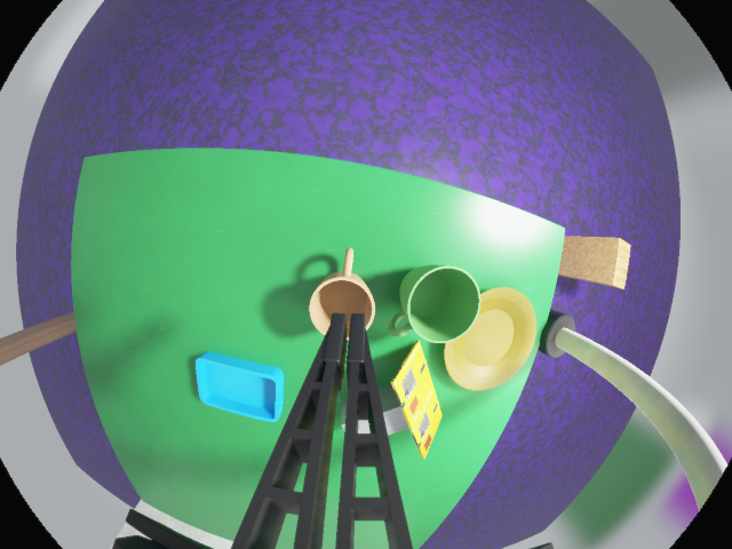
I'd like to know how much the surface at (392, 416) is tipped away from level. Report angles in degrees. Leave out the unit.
1
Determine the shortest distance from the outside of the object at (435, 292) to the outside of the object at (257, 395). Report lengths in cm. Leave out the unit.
18
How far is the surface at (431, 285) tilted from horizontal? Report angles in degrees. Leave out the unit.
0
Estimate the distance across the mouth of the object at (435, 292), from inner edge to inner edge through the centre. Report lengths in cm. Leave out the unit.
9
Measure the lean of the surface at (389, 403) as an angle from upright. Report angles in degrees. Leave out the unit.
1
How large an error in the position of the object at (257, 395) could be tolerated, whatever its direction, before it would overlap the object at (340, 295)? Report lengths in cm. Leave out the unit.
12
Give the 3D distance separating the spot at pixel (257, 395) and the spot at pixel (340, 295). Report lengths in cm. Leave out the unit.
22
